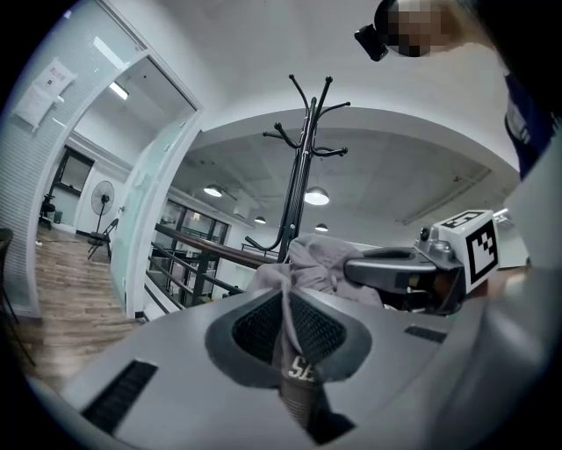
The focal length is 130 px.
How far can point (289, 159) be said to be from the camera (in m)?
3.061

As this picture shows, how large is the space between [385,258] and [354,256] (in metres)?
0.040

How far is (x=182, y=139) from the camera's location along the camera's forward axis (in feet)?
3.389

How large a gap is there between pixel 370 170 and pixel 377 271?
3.649m

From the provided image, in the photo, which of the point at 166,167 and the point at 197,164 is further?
the point at 197,164

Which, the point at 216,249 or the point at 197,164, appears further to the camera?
the point at 197,164

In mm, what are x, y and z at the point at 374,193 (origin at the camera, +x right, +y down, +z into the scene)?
(2798, -921, 3547)

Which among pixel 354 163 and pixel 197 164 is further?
pixel 197 164

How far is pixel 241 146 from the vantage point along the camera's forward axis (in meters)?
2.869

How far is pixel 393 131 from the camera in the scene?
781 mm

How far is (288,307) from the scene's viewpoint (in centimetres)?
9.9

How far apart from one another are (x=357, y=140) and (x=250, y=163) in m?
2.684

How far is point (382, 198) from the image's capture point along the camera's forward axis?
362.5cm

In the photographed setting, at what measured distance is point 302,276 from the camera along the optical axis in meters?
0.142

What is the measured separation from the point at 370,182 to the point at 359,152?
3.689ft

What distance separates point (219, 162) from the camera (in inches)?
137.74

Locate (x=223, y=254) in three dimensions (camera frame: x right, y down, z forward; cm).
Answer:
(-36.5, 18.8, 76.0)
